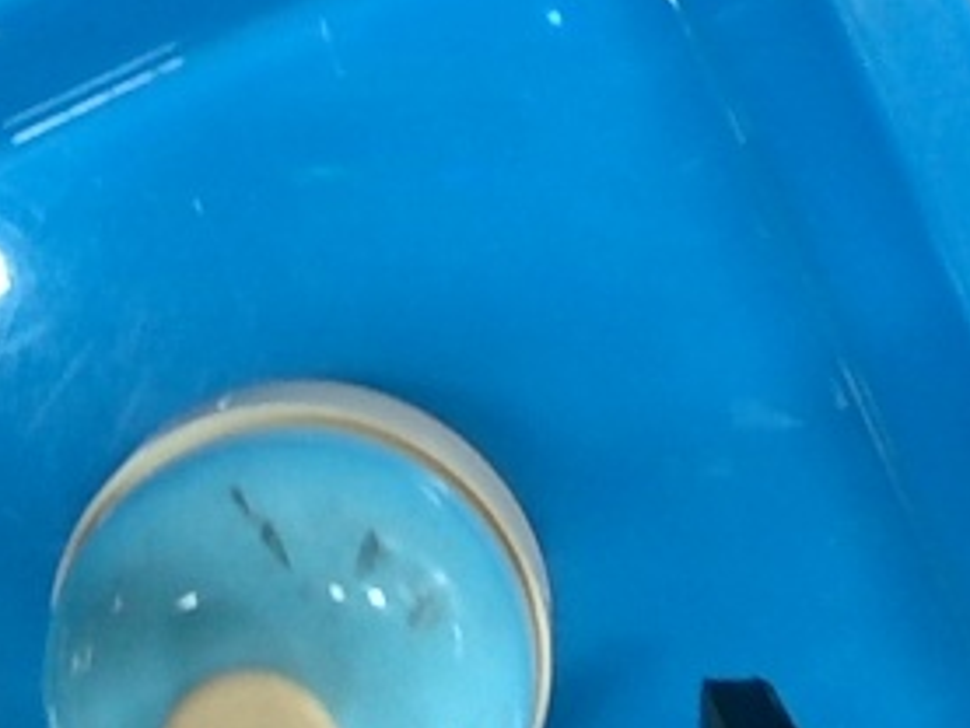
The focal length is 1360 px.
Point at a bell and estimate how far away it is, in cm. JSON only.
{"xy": [295, 701], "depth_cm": 14.2}
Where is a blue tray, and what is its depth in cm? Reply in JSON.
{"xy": [943, 176], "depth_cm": 14.6}
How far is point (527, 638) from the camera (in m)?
0.160
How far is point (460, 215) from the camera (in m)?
0.180
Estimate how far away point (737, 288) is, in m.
0.177
